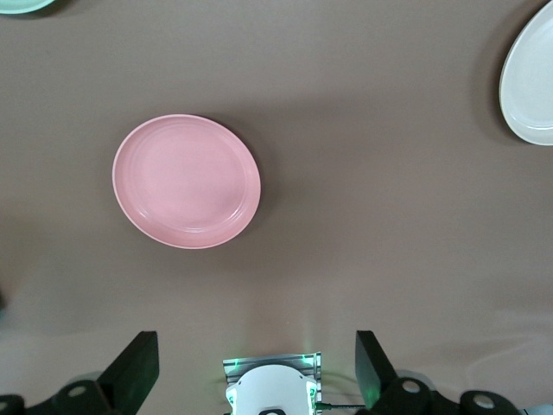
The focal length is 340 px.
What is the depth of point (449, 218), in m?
0.534
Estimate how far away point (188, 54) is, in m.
0.402
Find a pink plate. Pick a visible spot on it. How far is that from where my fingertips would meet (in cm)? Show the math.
Where the fingertips would meet: pixel (258, 337), depth ≈ 16.4 cm
Pink plate: pixel (187, 185), depth ≈ 47.7 cm
Ahead = object depth - fingertip depth = 47.7 - 16.4 = 31.3 cm
Right of the fingertips ≈ -12.1 cm
Down from the fingertips ≈ -9.9 cm
Straight-line distance = √(ahead² + right² + down²) = √(31.3² + (-12.1)² + (-9.9)²) = 35.0 cm
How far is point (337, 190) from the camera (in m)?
0.498
